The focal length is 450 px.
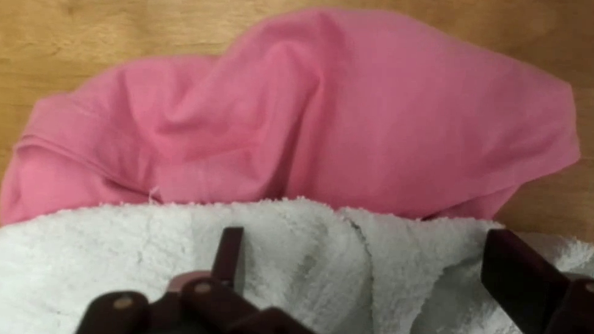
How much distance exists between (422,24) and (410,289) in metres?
0.099

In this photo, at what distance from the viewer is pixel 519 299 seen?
0.138 m

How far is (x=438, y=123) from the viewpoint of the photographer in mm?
171

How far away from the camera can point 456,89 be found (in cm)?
17.0

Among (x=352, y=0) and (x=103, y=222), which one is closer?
(x=103, y=222)

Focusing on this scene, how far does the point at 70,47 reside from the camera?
0.216 meters

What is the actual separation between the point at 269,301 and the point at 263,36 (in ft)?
0.313

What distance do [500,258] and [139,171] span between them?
13.5 centimetres

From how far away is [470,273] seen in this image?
16.0 cm

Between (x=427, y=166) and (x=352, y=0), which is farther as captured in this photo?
(x=352, y=0)

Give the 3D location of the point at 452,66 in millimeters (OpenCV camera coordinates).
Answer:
(58, -37, 170)

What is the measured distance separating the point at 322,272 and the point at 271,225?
0.077ft

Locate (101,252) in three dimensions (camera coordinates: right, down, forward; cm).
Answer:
(-7.4, 3.2, 16.6)

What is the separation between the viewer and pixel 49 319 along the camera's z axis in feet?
0.570

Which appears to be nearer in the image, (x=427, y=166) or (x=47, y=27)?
(x=427, y=166)

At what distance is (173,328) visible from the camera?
108mm

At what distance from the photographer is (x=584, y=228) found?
0.208 meters

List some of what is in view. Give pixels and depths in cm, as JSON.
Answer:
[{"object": "pink cloth", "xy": [389, 112], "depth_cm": 17.0}, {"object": "white towel", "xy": [72, 289], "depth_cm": 17.0}]
